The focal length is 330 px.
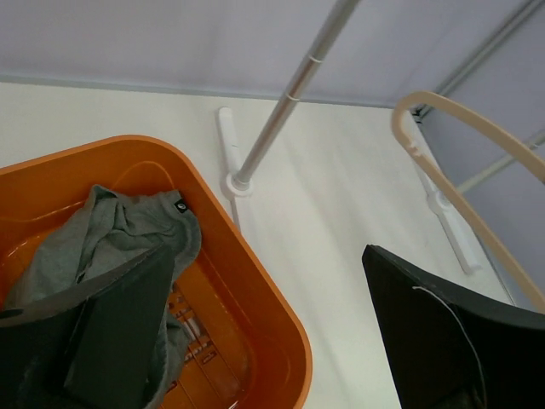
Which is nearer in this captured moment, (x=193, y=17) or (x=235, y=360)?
(x=235, y=360)

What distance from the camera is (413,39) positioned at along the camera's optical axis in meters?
0.769

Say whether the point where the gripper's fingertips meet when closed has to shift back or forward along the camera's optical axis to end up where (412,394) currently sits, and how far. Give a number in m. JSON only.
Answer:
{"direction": "back", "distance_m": 0.050}

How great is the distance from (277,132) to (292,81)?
0.302ft

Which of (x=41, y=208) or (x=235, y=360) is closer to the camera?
(x=41, y=208)

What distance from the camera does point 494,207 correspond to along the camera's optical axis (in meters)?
0.862

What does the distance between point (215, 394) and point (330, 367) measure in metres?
0.196

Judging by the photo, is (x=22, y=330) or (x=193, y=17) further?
(x=193, y=17)

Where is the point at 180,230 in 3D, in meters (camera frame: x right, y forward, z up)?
(-0.133, 0.469, -0.032)

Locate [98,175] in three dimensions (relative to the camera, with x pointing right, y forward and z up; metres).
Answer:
(-0.233, 0.437, 0.042)

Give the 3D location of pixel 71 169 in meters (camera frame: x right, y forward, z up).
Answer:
(-0.246, 0.398, 0.047)

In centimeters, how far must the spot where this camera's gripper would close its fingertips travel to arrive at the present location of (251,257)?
25.7

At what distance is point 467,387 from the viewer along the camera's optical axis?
0.073 meters

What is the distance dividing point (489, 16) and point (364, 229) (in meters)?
0.583

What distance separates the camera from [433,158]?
928mm

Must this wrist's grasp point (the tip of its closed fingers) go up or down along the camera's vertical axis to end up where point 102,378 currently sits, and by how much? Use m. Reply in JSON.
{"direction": "down", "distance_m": 0.026}

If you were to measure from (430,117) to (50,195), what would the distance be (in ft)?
3.295

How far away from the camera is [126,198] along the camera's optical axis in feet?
1.503

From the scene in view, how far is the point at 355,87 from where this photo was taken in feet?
2.848

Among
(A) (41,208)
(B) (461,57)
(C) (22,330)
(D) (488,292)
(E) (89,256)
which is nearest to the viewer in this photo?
(C) (22,330)

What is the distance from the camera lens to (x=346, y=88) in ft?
2.826

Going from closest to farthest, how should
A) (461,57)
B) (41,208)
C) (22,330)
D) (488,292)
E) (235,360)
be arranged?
1. (22,330)
2. (41,208)
3. (235,360)
4. (488,292)
5. (461,57)

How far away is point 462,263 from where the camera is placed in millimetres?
751

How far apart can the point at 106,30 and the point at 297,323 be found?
1.871ft

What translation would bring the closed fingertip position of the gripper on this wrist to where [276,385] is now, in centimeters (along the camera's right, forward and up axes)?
(0.5, 25.9, -20.1)

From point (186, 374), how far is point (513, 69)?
0.963 m

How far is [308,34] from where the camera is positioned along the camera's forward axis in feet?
2.237
